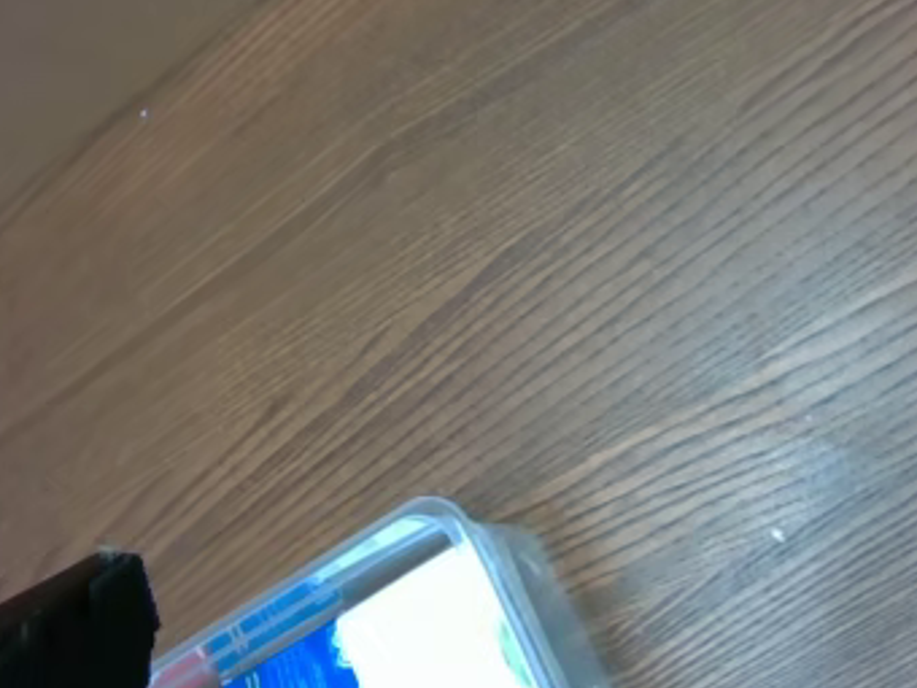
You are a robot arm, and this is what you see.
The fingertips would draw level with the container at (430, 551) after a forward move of 0.239 m.
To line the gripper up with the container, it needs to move 0.059 m left.
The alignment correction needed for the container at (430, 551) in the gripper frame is 0.059 m left and 0.205 m down.
